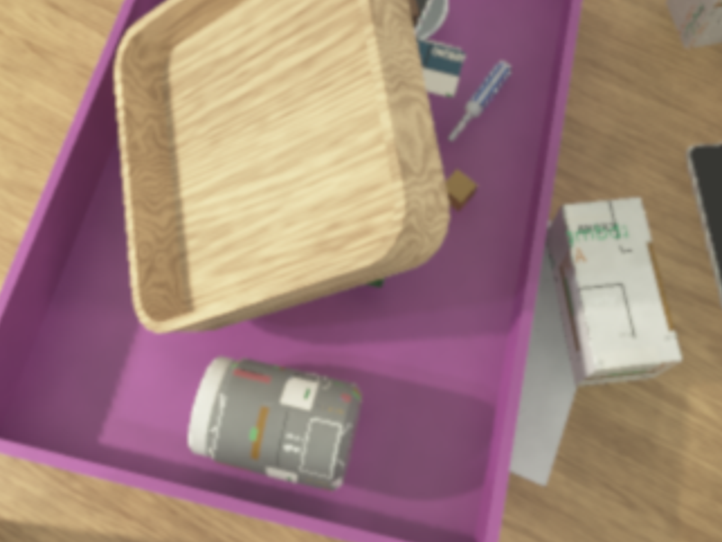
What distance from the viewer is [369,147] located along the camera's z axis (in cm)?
55.8

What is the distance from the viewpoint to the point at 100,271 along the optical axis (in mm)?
728

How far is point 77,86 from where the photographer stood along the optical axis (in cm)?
78.6

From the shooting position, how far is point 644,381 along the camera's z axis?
69.5 cm

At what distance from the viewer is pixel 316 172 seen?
59.0cm

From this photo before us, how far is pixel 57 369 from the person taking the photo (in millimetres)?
704

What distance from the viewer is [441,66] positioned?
68.5 centimetres

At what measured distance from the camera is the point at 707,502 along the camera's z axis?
0.667 m
